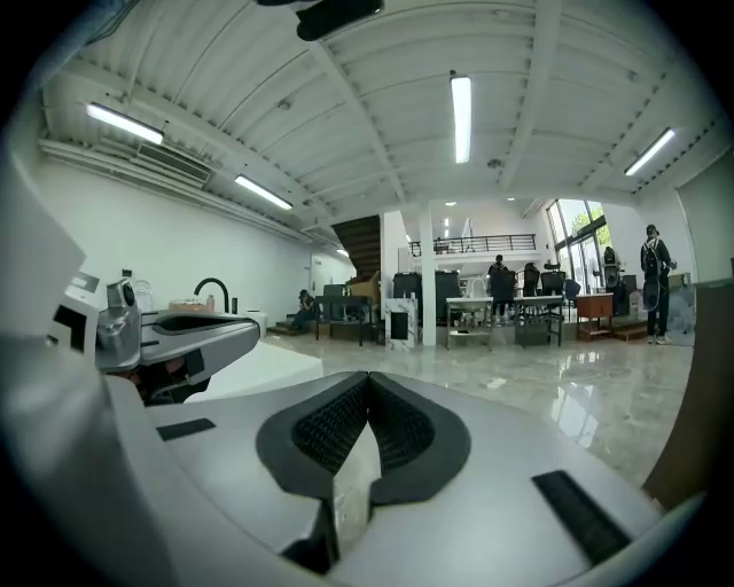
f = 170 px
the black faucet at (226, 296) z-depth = 80.3 centimetres
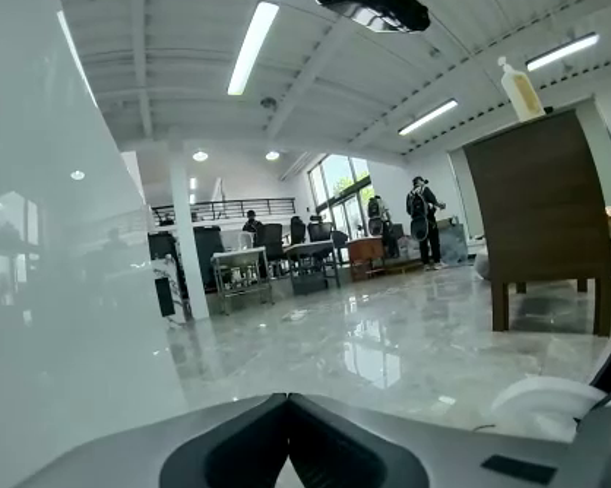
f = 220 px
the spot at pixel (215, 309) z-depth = 289.6 centimetres
